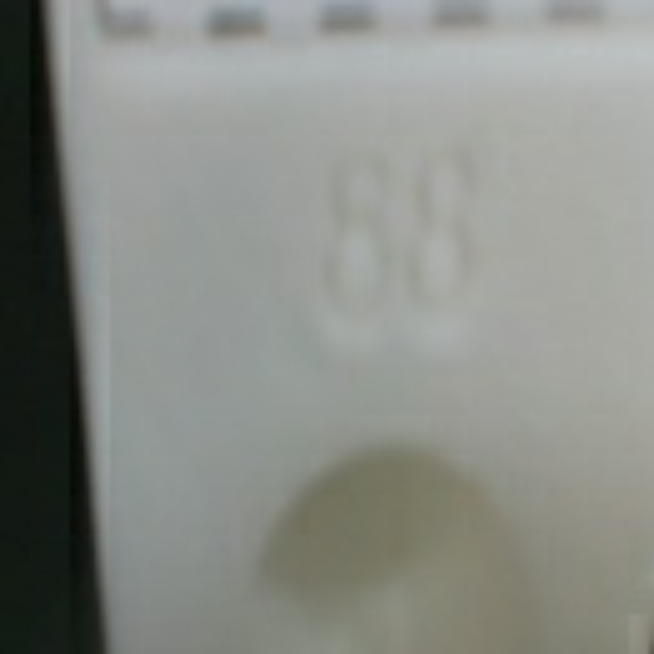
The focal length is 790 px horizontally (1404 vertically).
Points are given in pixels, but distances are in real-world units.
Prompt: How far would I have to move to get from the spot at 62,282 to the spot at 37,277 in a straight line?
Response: 0.6 cm.

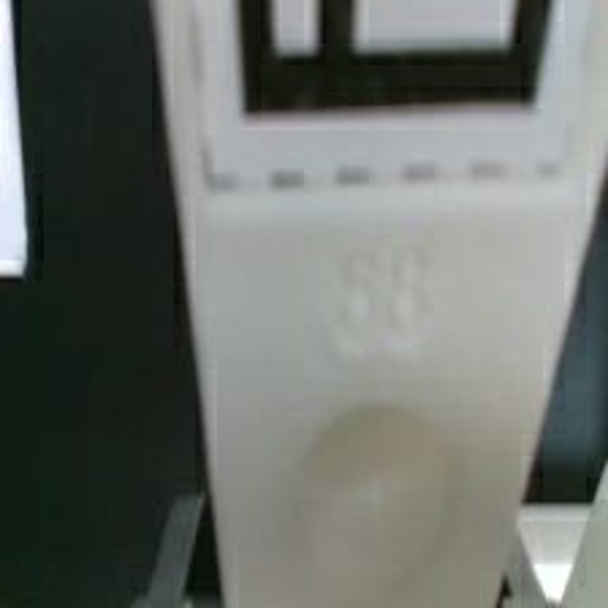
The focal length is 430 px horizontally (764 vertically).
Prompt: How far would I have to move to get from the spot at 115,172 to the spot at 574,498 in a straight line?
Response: 25.2 cm.

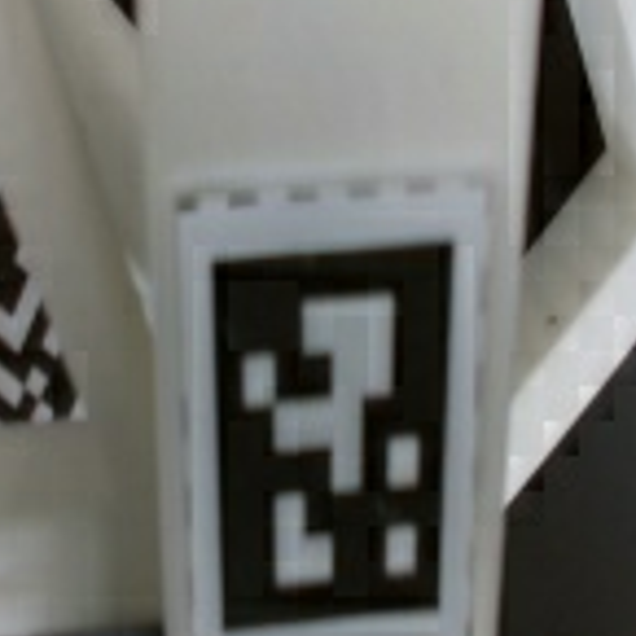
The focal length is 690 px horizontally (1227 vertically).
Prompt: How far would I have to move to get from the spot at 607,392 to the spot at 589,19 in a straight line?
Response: 9.5 cm.

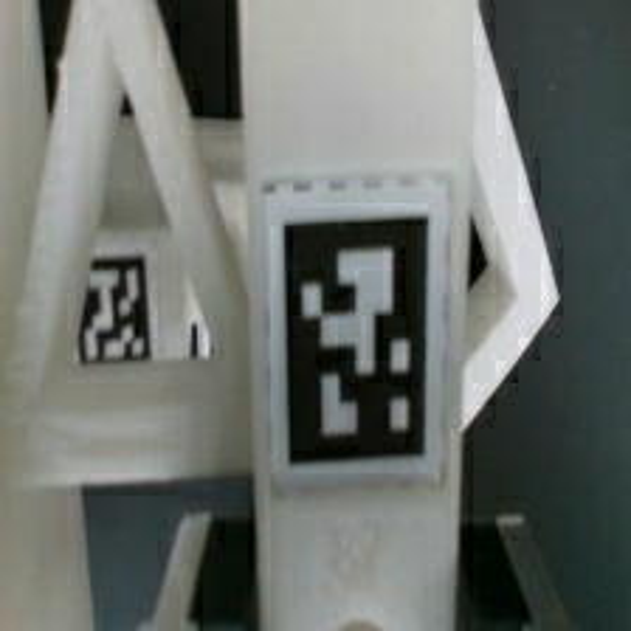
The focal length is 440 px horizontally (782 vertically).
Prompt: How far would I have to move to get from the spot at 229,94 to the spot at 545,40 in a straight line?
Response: 16.9 cm.

